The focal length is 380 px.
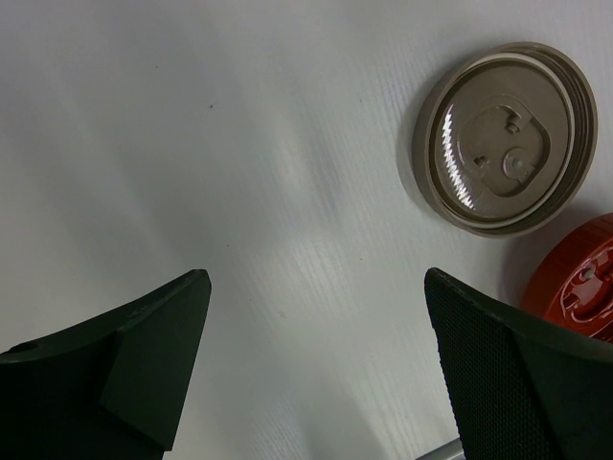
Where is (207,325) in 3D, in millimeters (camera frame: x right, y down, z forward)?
(-66, 60, 235)

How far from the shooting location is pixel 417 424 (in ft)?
0.935

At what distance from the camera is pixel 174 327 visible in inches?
4.51

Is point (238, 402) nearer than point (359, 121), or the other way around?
point (359, 121)

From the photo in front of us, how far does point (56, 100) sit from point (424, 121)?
7.90 inches

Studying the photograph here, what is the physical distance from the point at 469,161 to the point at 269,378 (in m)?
0.192

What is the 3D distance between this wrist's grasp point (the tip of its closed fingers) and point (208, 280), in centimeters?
4.3

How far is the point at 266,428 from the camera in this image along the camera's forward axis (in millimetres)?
262

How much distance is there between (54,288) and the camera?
21.3cm

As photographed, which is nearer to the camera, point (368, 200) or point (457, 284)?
point (457, 284)

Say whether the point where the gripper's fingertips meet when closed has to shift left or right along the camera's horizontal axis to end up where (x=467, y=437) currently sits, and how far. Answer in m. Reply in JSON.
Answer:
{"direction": "right", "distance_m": 0.045}

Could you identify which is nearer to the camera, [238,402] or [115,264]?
[115,264]

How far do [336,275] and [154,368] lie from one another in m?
0.153

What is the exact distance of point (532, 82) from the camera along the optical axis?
0.226 meters

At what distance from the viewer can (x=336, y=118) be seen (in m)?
0.217

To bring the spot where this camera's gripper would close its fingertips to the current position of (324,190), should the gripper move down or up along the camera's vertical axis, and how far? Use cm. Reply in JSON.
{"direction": "up", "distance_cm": 4.4}

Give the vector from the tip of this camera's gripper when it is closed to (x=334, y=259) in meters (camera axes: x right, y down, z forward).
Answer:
(0.014, -0.001, 0.090)

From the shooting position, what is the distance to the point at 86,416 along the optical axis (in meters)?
0.072

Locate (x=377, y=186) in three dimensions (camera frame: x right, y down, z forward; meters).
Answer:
(0.041, -0.027, 0.232)

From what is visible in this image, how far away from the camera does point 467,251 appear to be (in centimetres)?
25.5

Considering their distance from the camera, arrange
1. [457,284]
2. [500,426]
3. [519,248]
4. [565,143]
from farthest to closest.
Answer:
[519,248] → [565,143] → [457,284] → [500,426]

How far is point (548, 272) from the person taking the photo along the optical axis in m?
0.231

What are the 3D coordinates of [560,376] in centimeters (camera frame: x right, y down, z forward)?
(4.4, 2.6, 6.6)

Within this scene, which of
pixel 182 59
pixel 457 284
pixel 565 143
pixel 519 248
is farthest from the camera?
pixel 519 248

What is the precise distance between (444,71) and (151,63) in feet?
0.542

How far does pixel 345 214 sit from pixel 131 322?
0.521 feet

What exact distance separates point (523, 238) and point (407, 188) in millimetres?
97
